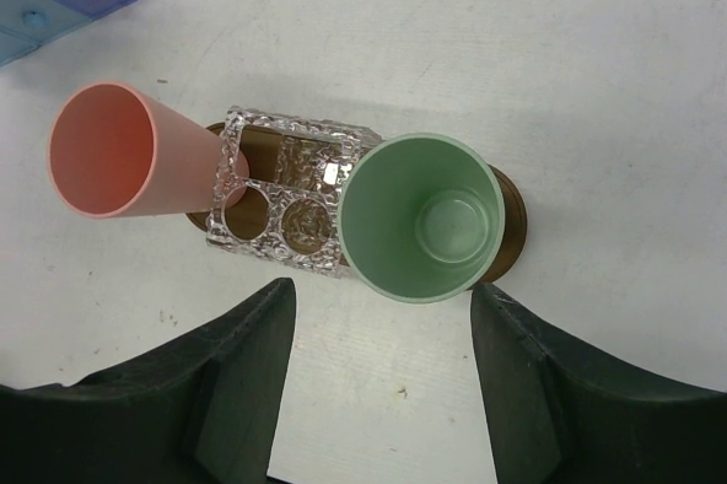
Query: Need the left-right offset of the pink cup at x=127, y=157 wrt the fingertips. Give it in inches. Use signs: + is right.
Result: -7.7
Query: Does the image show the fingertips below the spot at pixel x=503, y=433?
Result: Nope
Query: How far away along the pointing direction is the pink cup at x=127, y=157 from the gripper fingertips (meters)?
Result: 0.195
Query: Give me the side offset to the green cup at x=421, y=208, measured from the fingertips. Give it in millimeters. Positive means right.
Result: 27
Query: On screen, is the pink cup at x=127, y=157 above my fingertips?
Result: Yep
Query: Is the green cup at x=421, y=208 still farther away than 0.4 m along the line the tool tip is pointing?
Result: Nope
